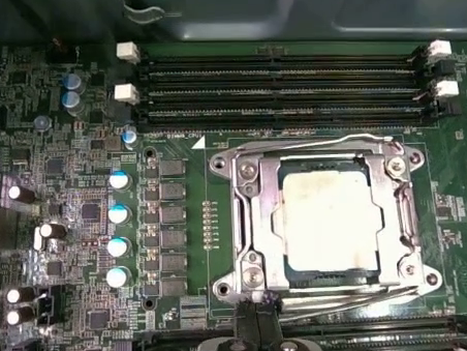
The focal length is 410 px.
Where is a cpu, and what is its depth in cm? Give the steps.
Pixel: (331, 215)
Edges: (273, 223), (382, 218)
Size in pixels = √((382 - 273)² + (223 - 218)²) = 109 px
Real size ≈ 5.0 cm
Distance from the camera = focal length × real size / size in pixels = 410 × 5.0 / 109 = 18.8 cm
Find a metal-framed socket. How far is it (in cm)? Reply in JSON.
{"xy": [247, 215], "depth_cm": 18.4}
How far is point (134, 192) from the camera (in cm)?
18.8
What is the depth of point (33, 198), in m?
0.184
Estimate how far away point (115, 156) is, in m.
0.192
